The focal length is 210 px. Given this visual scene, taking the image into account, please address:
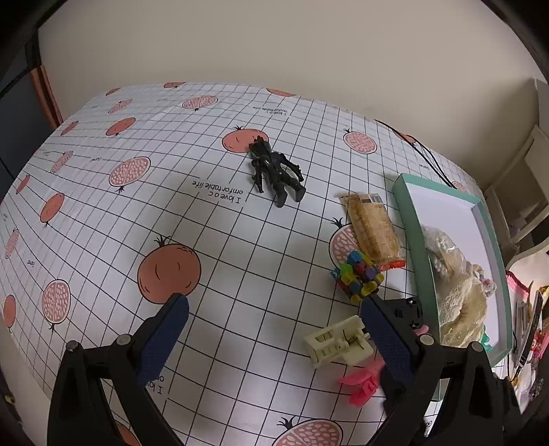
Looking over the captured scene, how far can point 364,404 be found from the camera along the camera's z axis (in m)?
0.138

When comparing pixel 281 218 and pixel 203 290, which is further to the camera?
pixel 281 218

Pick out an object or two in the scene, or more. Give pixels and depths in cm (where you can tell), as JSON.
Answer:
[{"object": "cream lace cloth", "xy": [460, 302]}, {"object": "black cable", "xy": [433, 157]}, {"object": "teal-rimmed white tray", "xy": [408, 220], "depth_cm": 22.8}, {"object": "pink hair clip", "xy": [362, 381], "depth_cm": 13.7}, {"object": "cream plastic block", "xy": [338, 340], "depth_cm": 13.4}, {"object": "wrapped biscuit pack", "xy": [372, 226], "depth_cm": 20.5}]

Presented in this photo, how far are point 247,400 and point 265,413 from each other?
0.066 feet

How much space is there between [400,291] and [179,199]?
27.3 cm

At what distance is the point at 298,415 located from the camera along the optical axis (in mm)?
133

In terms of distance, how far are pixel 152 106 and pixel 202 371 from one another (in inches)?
19.27

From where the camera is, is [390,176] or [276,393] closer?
[276,393]

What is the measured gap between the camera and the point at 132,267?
18.3 cm

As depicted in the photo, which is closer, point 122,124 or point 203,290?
point 203,290

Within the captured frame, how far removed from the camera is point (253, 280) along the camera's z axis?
19.2 centimetres

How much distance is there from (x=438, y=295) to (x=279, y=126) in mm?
332

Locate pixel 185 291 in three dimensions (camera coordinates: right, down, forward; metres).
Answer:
(-0.081, 0.052, 0.179)

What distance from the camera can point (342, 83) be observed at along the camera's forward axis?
357 millimetres

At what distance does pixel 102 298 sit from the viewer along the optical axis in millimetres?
161

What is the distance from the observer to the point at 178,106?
1.105ft

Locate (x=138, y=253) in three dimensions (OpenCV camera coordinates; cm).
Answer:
(-14.3, 1.8, 19.1)

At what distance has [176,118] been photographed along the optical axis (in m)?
0.315
